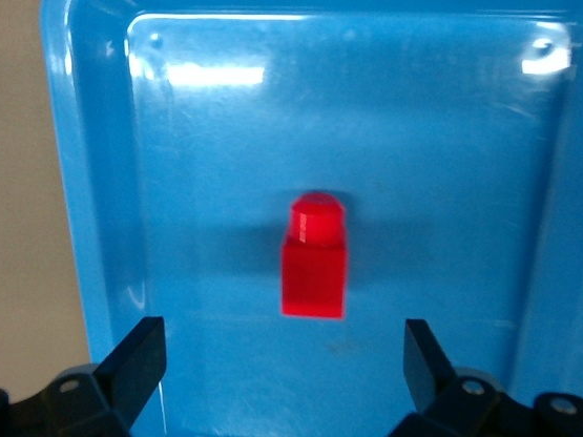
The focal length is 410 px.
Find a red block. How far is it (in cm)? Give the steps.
Position in the image: (314, 245)
Opposite edges: (314, 192), (314, 317)
Size in pixels = 317 - 192 = 125 px
Real size ≈ 6.1 cm
Distance = focal length * real size / size in pixels = 410 * 6.1 / 125 = 20.0 cm
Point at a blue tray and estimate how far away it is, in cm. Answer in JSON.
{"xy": [448, 85], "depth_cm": 19.5}
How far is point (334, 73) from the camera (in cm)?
19.6
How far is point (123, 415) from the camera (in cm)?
11.6
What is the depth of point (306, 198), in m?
0.206
